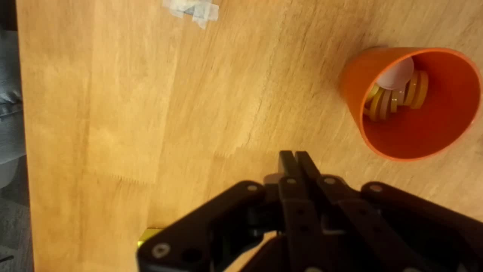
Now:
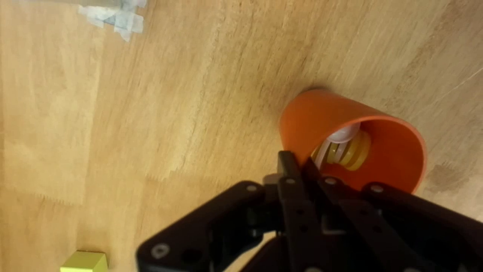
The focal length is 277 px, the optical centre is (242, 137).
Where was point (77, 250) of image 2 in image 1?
[148, 227]
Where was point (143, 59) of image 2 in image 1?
[216, 44]
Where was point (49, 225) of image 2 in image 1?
[124, 205]
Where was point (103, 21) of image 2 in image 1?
[183, 12]
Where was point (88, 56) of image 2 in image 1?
[168, 45]
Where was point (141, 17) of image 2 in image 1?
[217, 6]
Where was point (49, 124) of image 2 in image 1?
[130, 110]
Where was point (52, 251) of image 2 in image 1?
[125, 229]
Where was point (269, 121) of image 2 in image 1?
[329, 95]
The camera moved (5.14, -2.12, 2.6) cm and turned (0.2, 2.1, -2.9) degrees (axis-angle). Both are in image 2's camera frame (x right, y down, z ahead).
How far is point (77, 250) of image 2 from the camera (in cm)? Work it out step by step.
Match in image 1: (148, 227)
Lens distortion: small
With the camera's turn undone = (148, 227) rotated by (-0.2, -2.1, 2.9) degrees = (132, 224)
Shift in x = 132 - 77 = 55 px
Pixels from centre = 132 - 242 = -110 px
Depth = (focal length * move right - pixels from centre * move ahead) / shift = (277 * 5.14 - (-110) * 2.6) / 55 = (1423.78 - (-286)) / 55 = 1709.78 / 55 = 31.1 cm
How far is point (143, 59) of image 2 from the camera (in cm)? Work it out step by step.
Match in image 1: (216, 44)
Lens distortion: small
With the camera's turn undone = (216, 44) rotated by (-0.2, -2.1, 2.9) degrees = (210, 43)
Shift in x = 210 - 143 = 67 px
Pixels from centre = 210 - 242 = -32 px
Depth = (focal length * move right - pixels from centre * move ahead) / shift = (277 * 5.14 - (-32) * 2.6) / 67 = (1423.78 - (-83.2)) / 67 = 1506.98 / 67 = 22.5 cm
